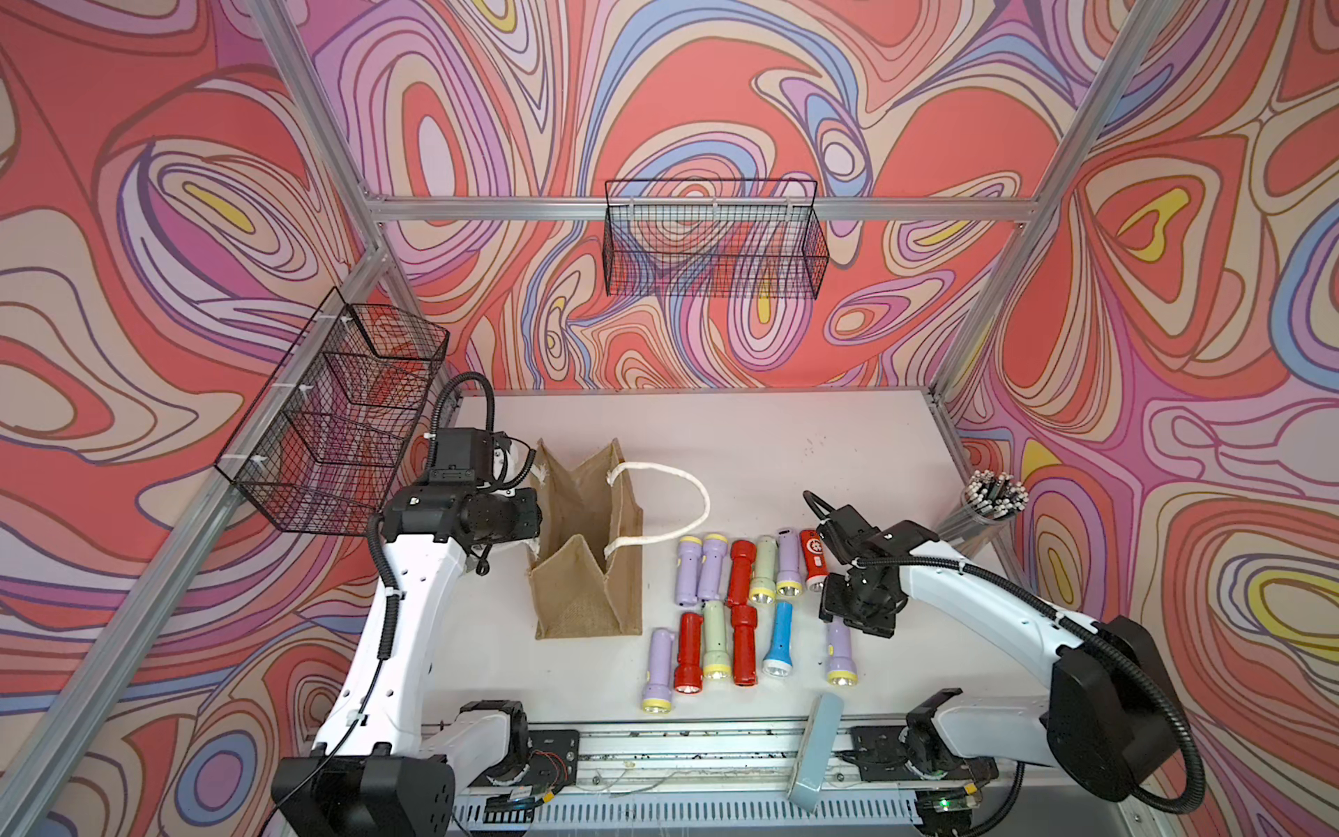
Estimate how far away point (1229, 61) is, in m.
0.611
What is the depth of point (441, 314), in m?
1.089
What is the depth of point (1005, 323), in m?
1.032
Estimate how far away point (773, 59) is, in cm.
76.9
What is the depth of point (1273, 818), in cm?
58.0
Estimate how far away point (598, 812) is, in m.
0.713
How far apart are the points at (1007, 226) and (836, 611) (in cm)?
77.0
